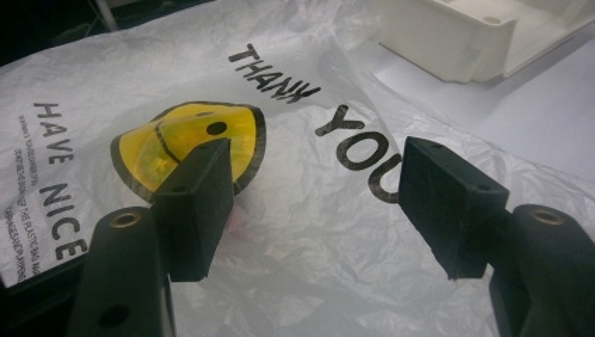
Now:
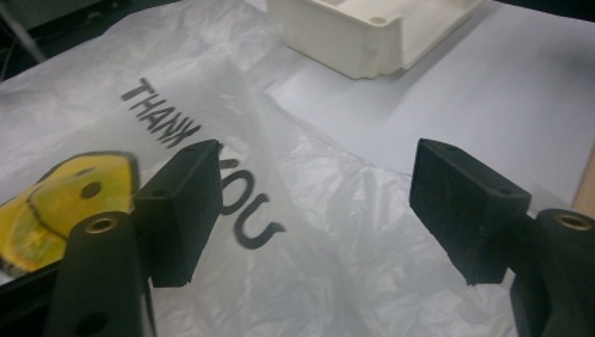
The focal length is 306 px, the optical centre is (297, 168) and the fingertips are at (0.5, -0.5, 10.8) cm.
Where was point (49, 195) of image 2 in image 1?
[173, 130]
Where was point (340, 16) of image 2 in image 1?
[450, 12]
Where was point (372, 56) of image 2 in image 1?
[472, 59]
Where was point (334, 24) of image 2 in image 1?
[439, 21]
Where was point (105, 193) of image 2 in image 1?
[231, 132]
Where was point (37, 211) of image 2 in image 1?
[163, 140]
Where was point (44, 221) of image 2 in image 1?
[169, 150]
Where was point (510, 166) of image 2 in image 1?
out of view
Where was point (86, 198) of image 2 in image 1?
[212, 135]
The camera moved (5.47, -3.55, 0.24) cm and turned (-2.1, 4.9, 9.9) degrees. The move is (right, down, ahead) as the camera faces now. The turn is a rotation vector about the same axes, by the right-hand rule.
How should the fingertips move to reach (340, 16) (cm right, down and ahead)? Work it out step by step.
In image 1: (450, 12)
Lens distortion: small
With the camera's turn undone = (450, 12) rotated by (2.1, -4.9, -9.9) degrees = (392, -18)
Disparity in x = 392 - 340 = 52 px
Pixels from centre = 392 - 297 = 95 px
Depth = (focal length × move right - pixels from centre × move ahead) / disparity = (306 × 5.47 - 95 × 0.24) / 52 = (1673.82 - 22.8) / 52 = 1651.02 / 52 = 31.8 cm
Right of the camera ≈ 4.4 cm
Down from the camera ≈ -16.0 cm
From the fingertips = (right, down, depth) - fingertips = (4.4, -16.0, 31.8) - (0.5, -0.5, 10.8) = (3.9, -15.5, 21.0) cm
Between the fingers? no
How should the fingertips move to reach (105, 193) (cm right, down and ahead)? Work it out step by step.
In image 1: (231, 132)
Lens distortion: small
With the camera's turn undone = (231, 132) rotated by (2.1, -4.9, -9.9) degrees = (196, 134)
Disparity in x = 196 - 105 = 91 px
Pixels from centre = 196 - 297 = -101 px
Depth = (focal length × move right - pixels from centre × move ahead) / disparity = (306 × 5.47 - (-101) × 0.24) / 91 = (1673.82 - (-24.24)) / 91 = 1698.06 / 91 = 18.7 cm
Right of the camera = (x - centre x) × depth / focal length = (105 - 297) × 18.7 / 306 = -11.7 cm
Down from the camera = (y - centre y) × depth / focal length = (193 - 168) × 18.7 / 306 = 1.5 cm
From the fingertips = (right, down, depth) - fingertips = (-11.7, 1.5, 18.7) - (0.5, -0.5, 10.8) = (-12.2, 2.0, 7.9) cm
Between the fingers? no
